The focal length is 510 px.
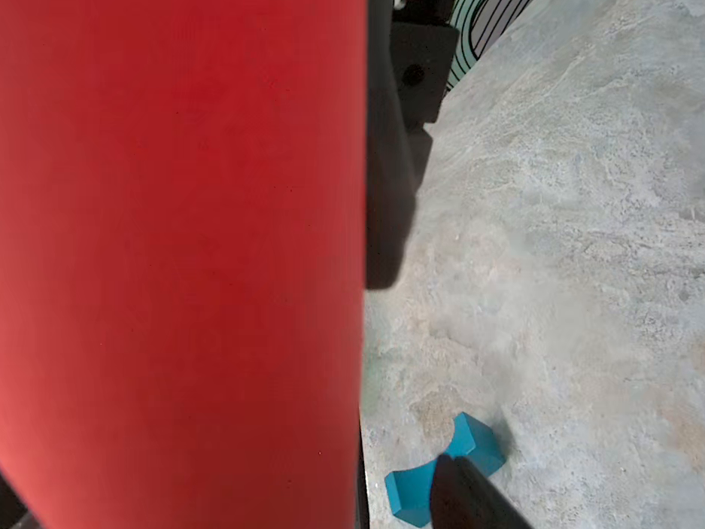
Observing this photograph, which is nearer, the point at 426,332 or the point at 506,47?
the point at 426,332

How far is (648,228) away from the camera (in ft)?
1.108

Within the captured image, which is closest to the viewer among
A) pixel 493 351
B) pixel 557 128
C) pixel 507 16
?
pixel 493 351

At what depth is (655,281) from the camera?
0.322 metres

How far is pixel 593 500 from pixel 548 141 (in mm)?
245

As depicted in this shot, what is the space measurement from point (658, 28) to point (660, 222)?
0.154m

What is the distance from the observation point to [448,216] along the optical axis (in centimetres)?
49.2

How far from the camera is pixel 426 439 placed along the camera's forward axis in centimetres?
40.1

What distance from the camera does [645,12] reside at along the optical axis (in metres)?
0.411

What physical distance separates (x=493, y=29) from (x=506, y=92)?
15.5 centimetres

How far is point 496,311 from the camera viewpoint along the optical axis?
40.1 centimetres

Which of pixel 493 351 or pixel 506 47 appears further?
pixel 506 47

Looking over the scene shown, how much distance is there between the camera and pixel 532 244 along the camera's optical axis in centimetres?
40.1

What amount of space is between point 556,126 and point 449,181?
4.35 inches

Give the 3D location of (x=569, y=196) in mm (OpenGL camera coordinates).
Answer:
(150, 49, -394)

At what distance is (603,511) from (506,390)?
8.5 cm

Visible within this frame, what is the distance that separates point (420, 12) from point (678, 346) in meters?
0.234

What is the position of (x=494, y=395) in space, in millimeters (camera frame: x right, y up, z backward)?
(89, -77, -372)

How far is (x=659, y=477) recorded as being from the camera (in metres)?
0.282

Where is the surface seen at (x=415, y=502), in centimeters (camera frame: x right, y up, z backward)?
(3.6, -14.0, -36.3)

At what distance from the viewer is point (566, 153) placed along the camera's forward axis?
0.412 metres

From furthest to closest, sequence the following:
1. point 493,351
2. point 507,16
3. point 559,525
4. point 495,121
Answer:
point 507,16, point 495,121, point 493,351, point 559,525
